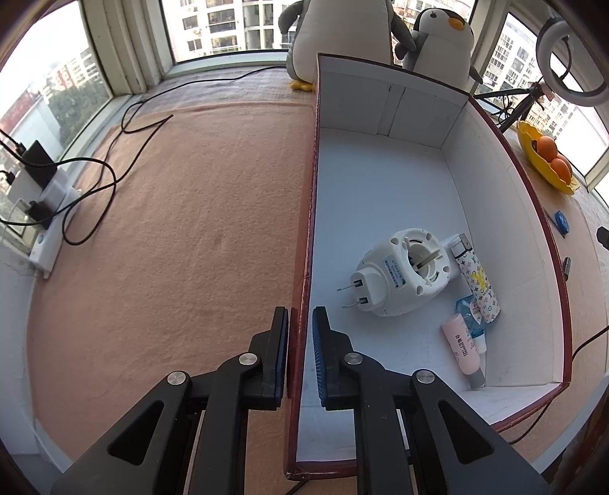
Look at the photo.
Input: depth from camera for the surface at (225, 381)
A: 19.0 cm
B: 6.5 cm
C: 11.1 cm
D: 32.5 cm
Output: B
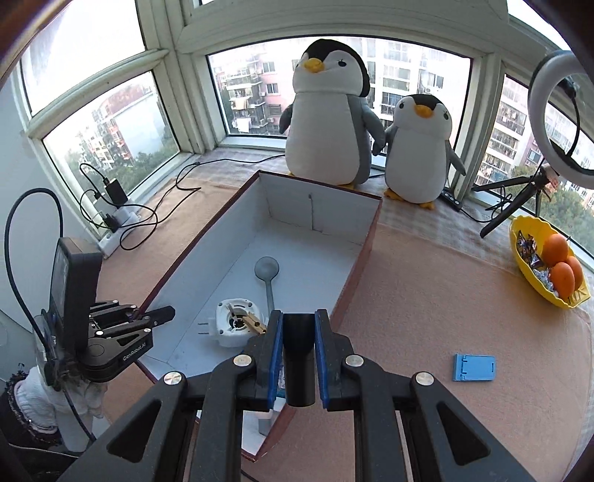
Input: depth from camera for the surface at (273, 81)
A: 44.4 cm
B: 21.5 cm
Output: A
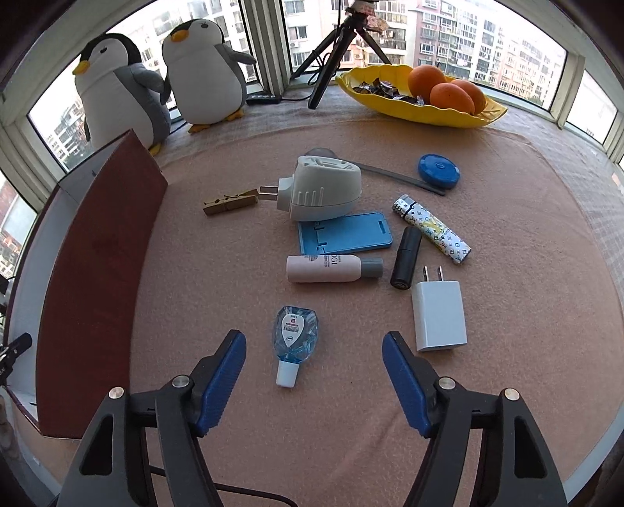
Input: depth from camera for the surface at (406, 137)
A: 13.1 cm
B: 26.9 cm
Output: B
